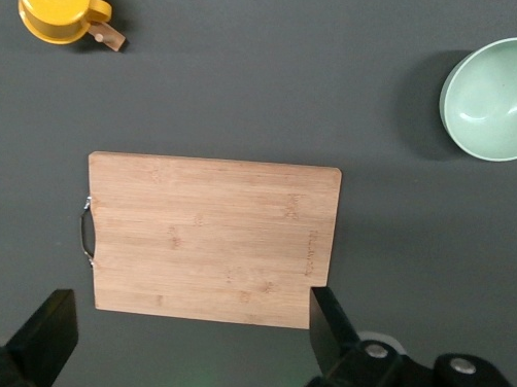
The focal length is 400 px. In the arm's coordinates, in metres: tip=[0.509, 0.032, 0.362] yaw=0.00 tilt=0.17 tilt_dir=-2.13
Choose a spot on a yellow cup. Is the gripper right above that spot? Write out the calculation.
Yellow cup: pixel (59, 8)
Going straight down, the gripper lands at: (236, 145)
Offset right in the image: about -0.170 m
Offset up in the image: about 0.159 m
Image right, in the arm's axes = (cos(yaw), sin(yaw)) = (cos(0.00), sin(0.00)) = (1.000, 0.000)
Image up, in the arm's axes = (-sin(yaw), cos(yaw)) = (0.000, 1.000)
Move = offset right * image right + offset up * image up = -0.170 * (1.000, 0.000) + 0.159 * (0.000, 1.000) = (-0.170, 0.159) m
New position = tip + move = (0.509, 0.032) + (-0.170, 0.159) = (0.339, 0.191) m
Length of the move = sqrt((-0.170)^2 + 0.159^2) = 0.233 m
Lined up (within 0.02 m)? 0.233 >= 0.02, so no
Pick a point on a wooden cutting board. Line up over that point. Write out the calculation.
Wooden cutting board: pixel (203, 240)
Going straight down, the gripper lands at: (236, 145)
Offset right in the image: about -0.046 m
Offset up in the image: about -0.130 m
Image right, in the arm's axes = (cos(yaw), sin(yaw)) = (cos(0.00), sin(0.00)) = (1.000, 0.000)
Image up, in the arm's axes = (-sin(yaw), cos(yaw)) = (0.000, 1.000)
Move = offset right * image right + offset up * image up = -0.046 * (1.000, 0.000) + (-0.130) * (0.000, 1.000) = (-0.046, -0.130) m
New position = tip + move = (0.509, 0.032) + (-0.046, -0.130) = (0.463, -0.098) m
Length of the move = sqrt((-0.046)^2 + (-0.130)^2) = 0.138 m
Already lined up (within 0.02 m)? 0.138 >= 0.02, so no
